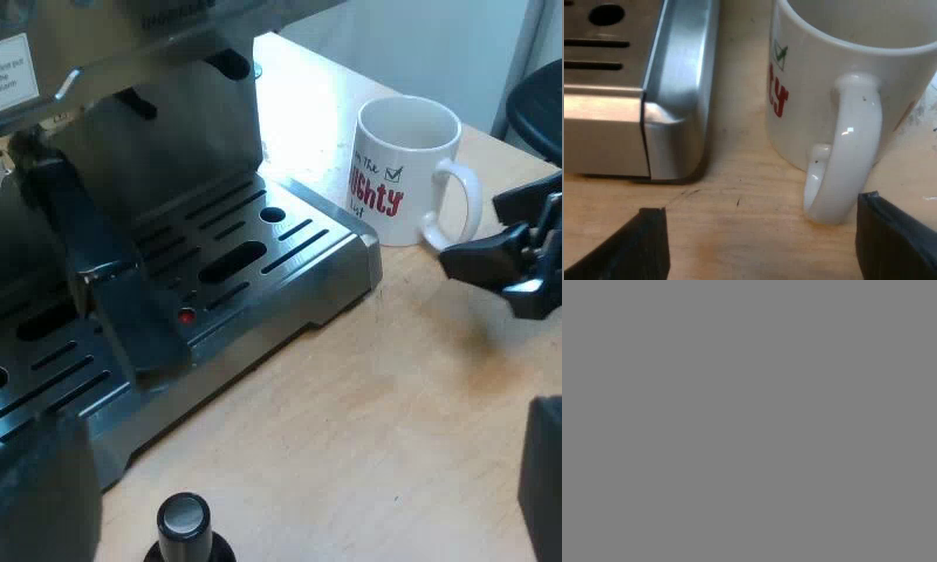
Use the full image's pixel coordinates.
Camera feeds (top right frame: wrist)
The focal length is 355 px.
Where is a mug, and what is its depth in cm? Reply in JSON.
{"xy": [814, 87], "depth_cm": 15.5}
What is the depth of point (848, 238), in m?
0.194
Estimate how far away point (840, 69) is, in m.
0.141
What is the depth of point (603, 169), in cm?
18.9
